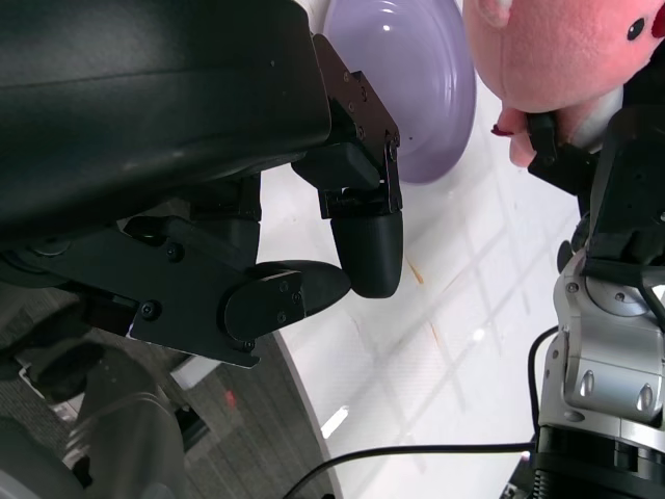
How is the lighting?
Bright, with reflections on the table.
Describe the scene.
Black robotic fingers reach over a glossy white table that holds a purple bowl. A pink plush toy is at the upper right next to another black and silver robot arm. A black cable runs across the lower part of the view, and a dark grey floor shows at the lower left.
Where along the depth axis is the point at (426, 83), counting from the camera? Don't use digits.
forty-one centimetres
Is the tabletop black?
No, the tabletop is white.
